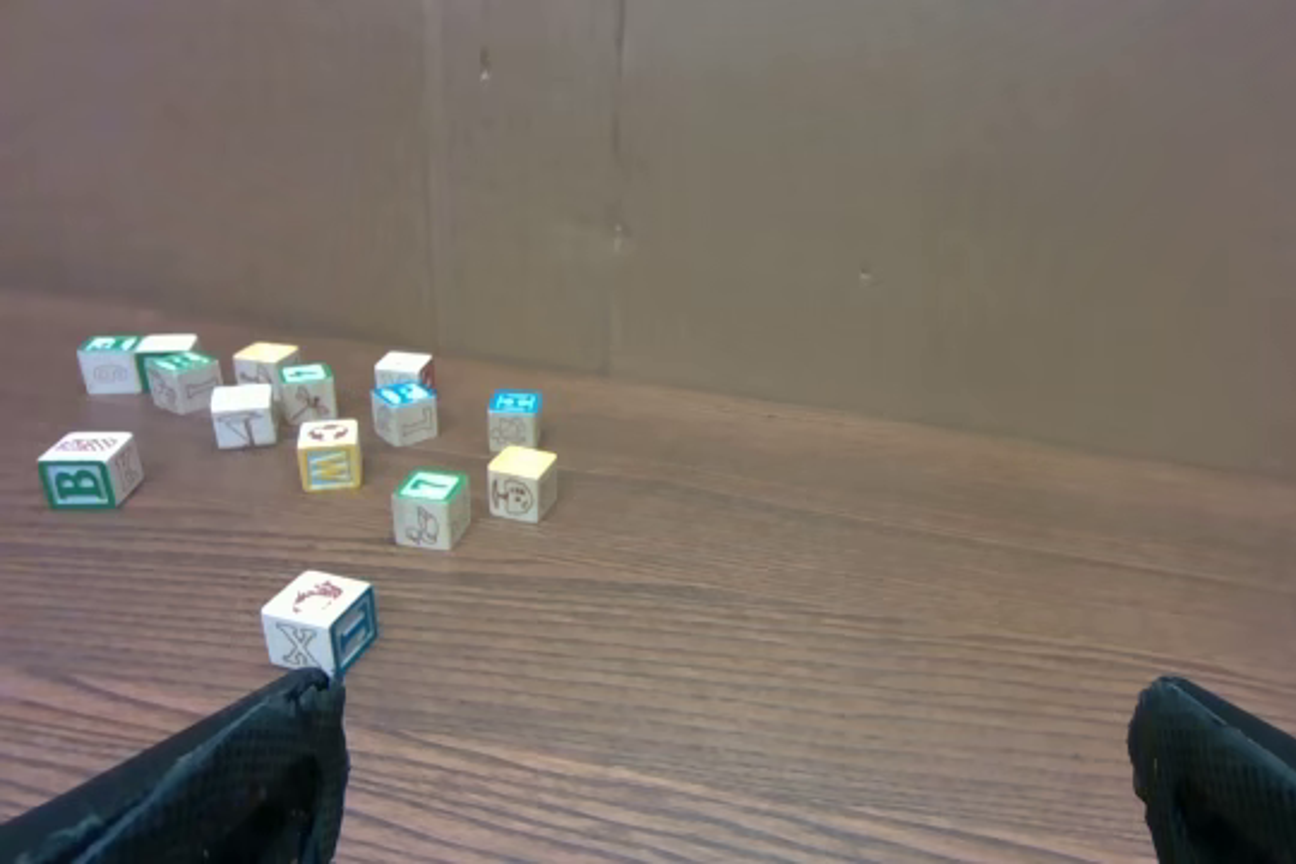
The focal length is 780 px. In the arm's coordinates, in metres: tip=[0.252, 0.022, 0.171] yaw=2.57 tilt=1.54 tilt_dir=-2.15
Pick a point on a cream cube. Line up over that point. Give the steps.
Cream cube: pixel (519, 478)
Spot straight below the gripper: below the picture
Offset right in the picture ≈ -0.119 m
Offset up in the picture ≈ 0.307 m
Picture right, in the arm's axes = (cos(yaw), sin(yaw)) = (cos(2.57), sin(2.57)) = (-0.841, 0.541)
Picture up, in the arm's axes = (-sin(yaw), cos(yaw)) = (-0.541, -0.841)
Move = offset right * picture right + offset up * picture up = -0.119 * (-0.841, 0.541) + 0.307 * (-0.541, -0.841) = (-0.066, -0.323) m
Target = tip + move = (0.252, 0.022) + (-0.066, -0.323) = (0.186, -0.301) m
Distance to move = sqrt((-0.066)^2 + (-0.323)^2) = 0.330 m
Lined up before the move (within 0.02 m)? 0.330 >= 0.02, so no
